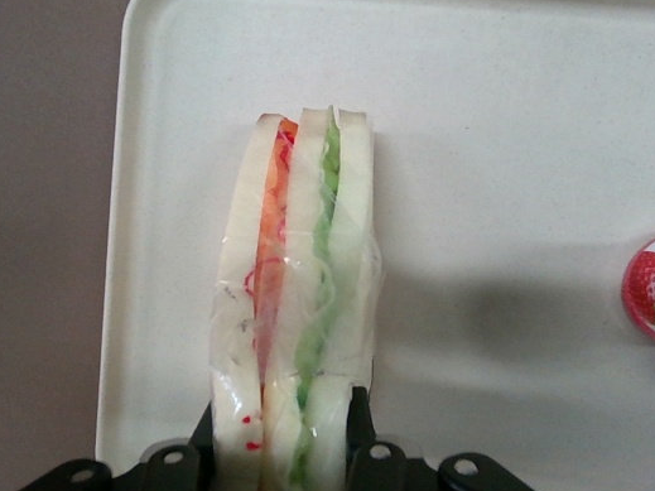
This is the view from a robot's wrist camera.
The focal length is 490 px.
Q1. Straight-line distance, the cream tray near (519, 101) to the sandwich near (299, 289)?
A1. 0.132 meters

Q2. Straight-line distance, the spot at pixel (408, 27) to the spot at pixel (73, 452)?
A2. 0.268 meters

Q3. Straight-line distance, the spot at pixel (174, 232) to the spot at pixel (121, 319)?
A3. 0.050 meters

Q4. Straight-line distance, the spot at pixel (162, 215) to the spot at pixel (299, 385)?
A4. 0.133 meters

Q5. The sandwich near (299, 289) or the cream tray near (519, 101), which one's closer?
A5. the sandwich

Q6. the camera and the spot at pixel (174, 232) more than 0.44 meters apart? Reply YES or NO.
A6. NO

